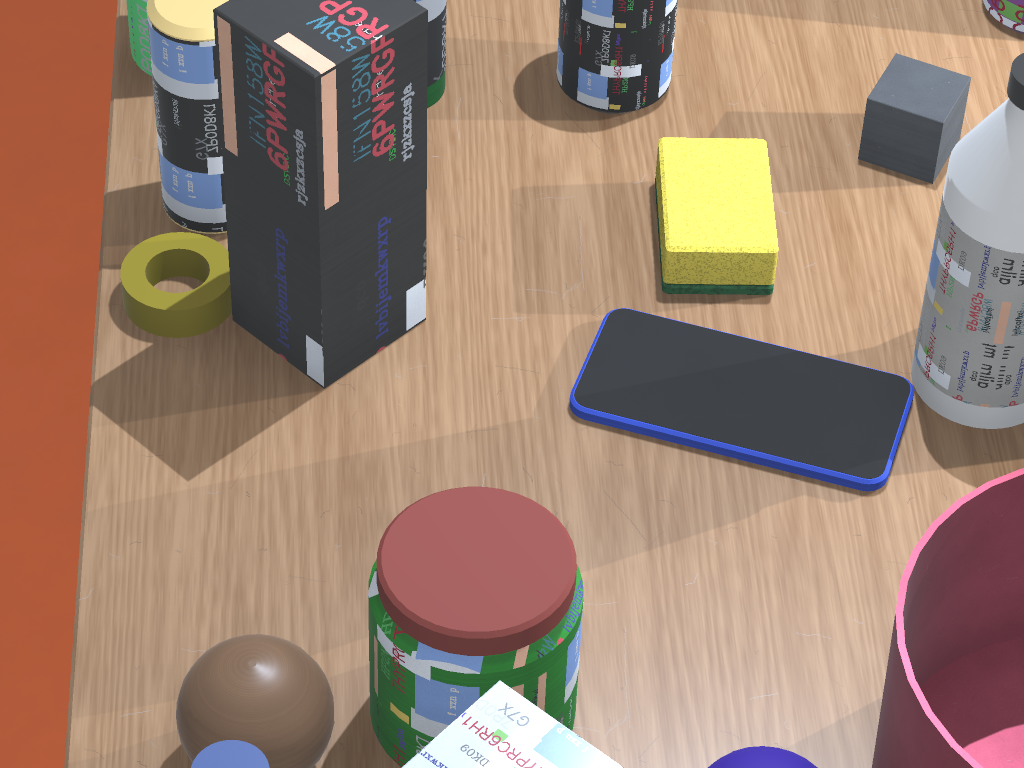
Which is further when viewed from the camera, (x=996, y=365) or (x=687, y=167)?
(x=687, y=167)

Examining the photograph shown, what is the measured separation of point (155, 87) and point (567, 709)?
0.40 meters

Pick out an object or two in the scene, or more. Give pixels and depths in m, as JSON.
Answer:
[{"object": "sponge", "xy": [715, 216], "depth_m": 1.412}, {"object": "phone", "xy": [743, 399], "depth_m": 1.356}]

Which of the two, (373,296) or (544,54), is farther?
(544,54)

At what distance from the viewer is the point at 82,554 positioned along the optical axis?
128.7 centimetres

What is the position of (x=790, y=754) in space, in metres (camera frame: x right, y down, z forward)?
(0.114, 0.151, 1.144)

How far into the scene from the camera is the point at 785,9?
158.3 centimetres

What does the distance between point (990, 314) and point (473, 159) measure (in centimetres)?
31.5

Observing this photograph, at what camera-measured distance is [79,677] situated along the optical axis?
1237 millimetres

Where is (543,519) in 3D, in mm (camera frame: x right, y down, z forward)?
(13, 56, 1168)

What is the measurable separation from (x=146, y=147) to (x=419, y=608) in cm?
44.2

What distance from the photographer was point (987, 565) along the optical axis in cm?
121.4

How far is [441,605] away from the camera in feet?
3.72

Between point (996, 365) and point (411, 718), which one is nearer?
point (411, 718)

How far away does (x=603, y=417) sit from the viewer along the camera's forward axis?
1348 millimetres

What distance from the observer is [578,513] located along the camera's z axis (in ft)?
4.31

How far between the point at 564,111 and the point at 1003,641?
41.4 cm

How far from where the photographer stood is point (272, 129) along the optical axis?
127.3cm
